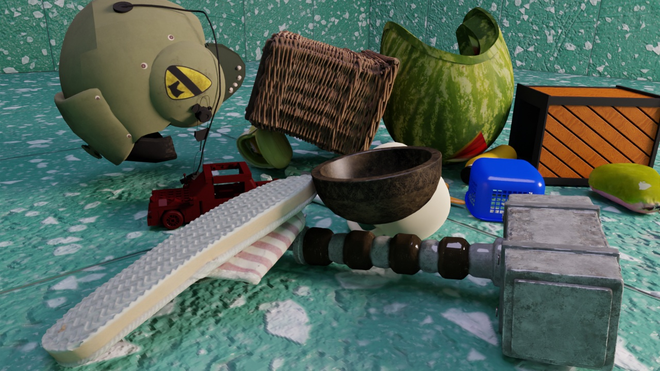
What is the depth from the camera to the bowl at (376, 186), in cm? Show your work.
Edge pixels: (315, 190), (441, 164)
Physical span across the view ≈ 12.2 cm
Span in the image = √((441 − 315)² + (190 − 164)²) = 129 px
Focal length ≈ 470 px
Distance = focal length × physical span ÷ span in the image = 470 × 12.2 ÷ 129 = 44.4 cm
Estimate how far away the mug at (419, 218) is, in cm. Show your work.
Edge pixels: (347, 221), (445, 221)
Physical span across the view ≈ 11.3 cm
Span in the image = 445 − 347 = 98 px
Distance = focal length × physical span ÷ span in the image = 470 × 11.3 ÷ 98 = 54.2 cm
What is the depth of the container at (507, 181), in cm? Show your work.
Edge pixels: (465, 192), (544, 192)
Physical span across the view ≈ 10.6 cm
Span in the image = 544 − 465 = 79 px
Distance = focal length × physical span ÷ span in the image = 470 × 10.6 ÷ 79 = 63.1 cm
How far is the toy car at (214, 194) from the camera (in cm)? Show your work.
Edge pixels: (146, 219), (248, 167)
Physical span across the view ≈ 14.4 cm
Span in the image = √((248 − 146)² + (219 − 167)²) = 114 px
Distance = focal length × physical span ÷ span in the image = 470 × 14.4 ÷ 114 = 59.4 cm
